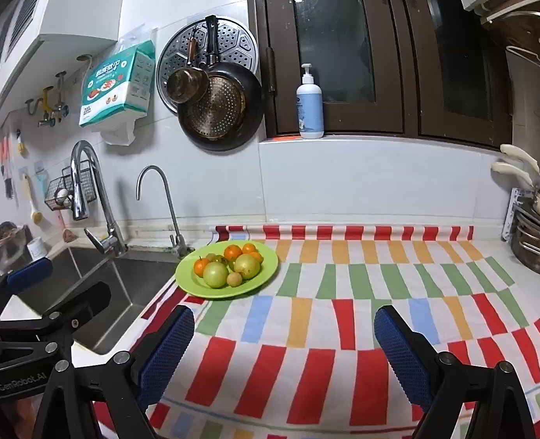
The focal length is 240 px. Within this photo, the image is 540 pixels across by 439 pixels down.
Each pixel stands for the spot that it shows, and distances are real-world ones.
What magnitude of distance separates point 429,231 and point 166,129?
74.3cm

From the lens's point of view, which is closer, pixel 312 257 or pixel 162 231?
pixel 312 257

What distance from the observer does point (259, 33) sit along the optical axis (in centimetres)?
49.5

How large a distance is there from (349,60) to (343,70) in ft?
0.109

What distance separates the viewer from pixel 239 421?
19.8 centimetres

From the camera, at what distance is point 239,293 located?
0.396 meters

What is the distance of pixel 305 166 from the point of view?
55.5 cm

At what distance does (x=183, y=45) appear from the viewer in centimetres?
48.0

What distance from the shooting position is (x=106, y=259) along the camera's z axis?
0.647 m

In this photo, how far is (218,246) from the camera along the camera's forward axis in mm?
573

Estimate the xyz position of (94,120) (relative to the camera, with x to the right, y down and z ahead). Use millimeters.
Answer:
(-477, -278, 486)

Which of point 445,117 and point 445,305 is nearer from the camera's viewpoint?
point 445,305

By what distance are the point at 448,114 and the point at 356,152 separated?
0.303m

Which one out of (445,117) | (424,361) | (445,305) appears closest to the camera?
(424,361)

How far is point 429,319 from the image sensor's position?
0.293 m

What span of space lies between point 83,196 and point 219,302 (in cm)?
39.4

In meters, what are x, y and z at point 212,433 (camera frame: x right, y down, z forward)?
(-0.069, 0.234, 0.182)

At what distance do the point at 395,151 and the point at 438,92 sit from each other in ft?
0.764

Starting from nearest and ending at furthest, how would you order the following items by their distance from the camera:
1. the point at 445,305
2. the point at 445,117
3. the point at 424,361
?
the point at 424,361, the point at 445,305, the point at 445,117

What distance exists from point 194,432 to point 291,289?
29.4 centimetres

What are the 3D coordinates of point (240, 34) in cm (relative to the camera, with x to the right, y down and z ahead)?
(-7.7, -44.7, 45.1)

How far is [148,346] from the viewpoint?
74mm
